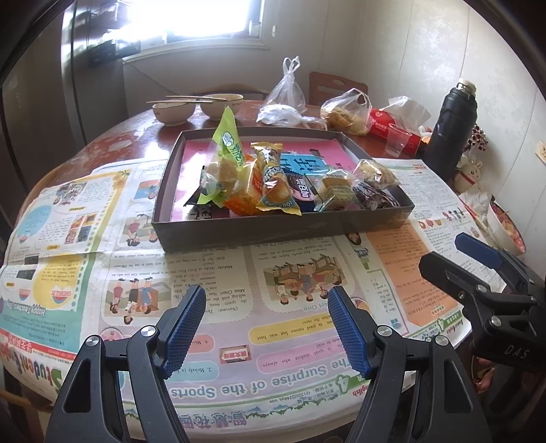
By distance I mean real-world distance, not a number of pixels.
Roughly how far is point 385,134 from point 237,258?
57.8 cm

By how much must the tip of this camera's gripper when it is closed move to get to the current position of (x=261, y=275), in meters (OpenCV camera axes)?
(-0.007, 0.005, 0.062)

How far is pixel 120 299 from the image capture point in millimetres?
154

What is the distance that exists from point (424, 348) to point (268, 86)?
1515 millimetres

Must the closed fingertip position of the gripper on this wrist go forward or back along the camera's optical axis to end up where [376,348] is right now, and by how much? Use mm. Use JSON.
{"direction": "back", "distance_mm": 64}

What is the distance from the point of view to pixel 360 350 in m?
0.067

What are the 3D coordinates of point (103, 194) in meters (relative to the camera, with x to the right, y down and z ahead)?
(-0.257, -0.060, 0.250)

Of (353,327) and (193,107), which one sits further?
(193,107)

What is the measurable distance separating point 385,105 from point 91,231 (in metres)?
1.424

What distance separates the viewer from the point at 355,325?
79 mm

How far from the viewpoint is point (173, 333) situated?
0.235 feet

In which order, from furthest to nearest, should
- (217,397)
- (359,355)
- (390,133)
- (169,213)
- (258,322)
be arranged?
(390,133) → (169,213) → (258,322) → (217,397) → (359,355)

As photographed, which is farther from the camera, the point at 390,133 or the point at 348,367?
the point at 390,133

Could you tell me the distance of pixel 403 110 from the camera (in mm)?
446

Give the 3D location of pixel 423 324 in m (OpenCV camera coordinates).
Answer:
(0.164, 0.096, 0.164)

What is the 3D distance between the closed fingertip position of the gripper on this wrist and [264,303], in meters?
0.051

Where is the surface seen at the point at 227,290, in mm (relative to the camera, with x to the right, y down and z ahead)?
(-37, 51, 179)

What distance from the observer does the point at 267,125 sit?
1.551 ft

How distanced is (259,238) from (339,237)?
0.095 meters

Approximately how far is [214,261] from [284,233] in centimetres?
7.5

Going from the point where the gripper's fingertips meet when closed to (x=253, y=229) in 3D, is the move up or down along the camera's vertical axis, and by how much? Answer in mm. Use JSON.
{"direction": "up", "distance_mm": 39}

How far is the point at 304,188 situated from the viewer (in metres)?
0.233

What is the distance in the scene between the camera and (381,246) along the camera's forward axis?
0.234 metres

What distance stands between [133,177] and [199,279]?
0.227m

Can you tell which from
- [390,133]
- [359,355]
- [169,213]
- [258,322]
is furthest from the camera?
[390,133]

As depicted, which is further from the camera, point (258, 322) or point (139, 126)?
point (139, 126)

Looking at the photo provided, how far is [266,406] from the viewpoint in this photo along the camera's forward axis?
0.115 metres
